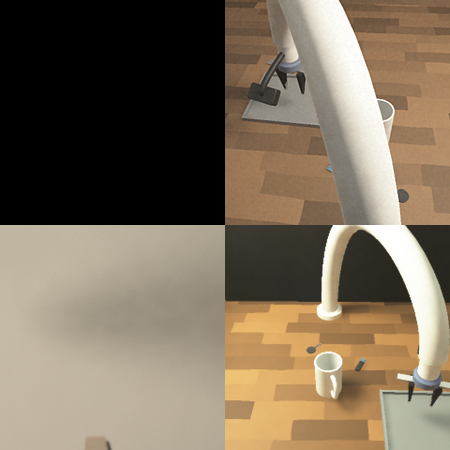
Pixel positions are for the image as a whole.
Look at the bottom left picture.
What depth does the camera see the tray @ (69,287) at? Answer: 14.0cm
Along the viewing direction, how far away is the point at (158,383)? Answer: 17.6cm
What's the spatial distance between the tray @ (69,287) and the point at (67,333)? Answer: 1.9cm
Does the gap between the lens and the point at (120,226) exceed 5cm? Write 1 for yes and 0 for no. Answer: 1
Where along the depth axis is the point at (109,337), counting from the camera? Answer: 15.7cm
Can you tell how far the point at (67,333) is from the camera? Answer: 15.2cm
